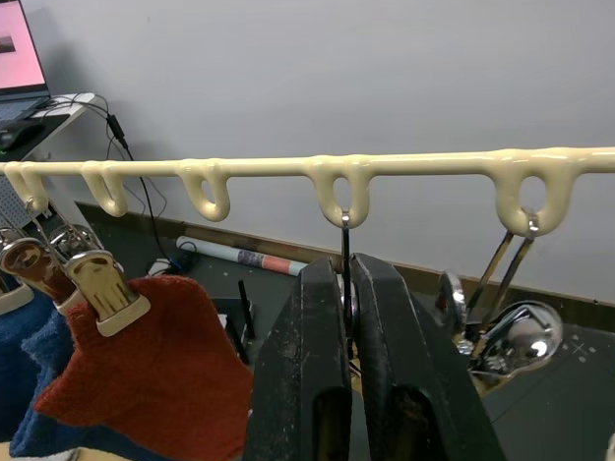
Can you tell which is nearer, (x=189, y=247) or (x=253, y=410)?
(x=253, y=410)

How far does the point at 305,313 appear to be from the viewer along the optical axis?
73 millimetres

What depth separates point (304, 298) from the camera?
0.255ft

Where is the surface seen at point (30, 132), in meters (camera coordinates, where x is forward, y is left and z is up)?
(0.879, 0.643, 0.229)

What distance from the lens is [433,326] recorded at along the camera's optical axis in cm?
7.2

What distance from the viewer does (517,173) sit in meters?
0.094

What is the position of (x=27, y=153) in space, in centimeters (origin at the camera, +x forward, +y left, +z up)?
(84.2, 62.4, 17.1)

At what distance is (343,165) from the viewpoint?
10.0 cm

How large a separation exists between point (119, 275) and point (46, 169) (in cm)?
5.1

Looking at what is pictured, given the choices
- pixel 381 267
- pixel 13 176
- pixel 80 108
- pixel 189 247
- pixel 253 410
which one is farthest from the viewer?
pixel 189 247

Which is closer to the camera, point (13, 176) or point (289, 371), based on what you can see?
point (289, 371)

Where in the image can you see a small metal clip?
(344, 254)

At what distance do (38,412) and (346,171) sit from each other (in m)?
0.173

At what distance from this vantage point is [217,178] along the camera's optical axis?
0.120 m

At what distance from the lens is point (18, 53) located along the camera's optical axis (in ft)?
3.148

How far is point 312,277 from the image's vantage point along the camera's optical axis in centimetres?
8.5

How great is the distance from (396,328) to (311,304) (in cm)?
1.7
